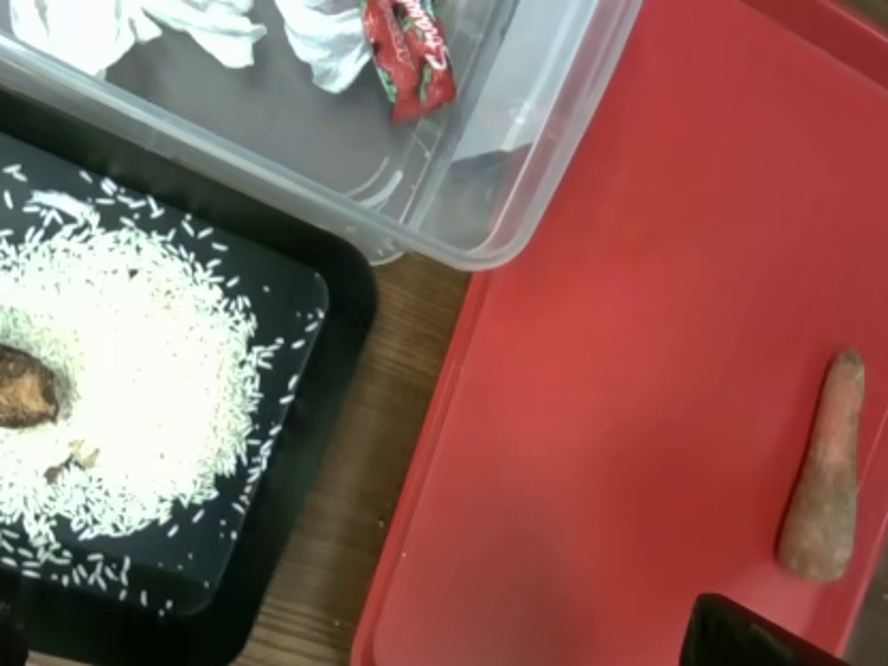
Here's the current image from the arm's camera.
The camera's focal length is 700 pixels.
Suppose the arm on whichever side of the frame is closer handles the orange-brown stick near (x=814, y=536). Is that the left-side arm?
no
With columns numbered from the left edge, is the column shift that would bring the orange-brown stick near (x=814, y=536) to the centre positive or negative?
negative
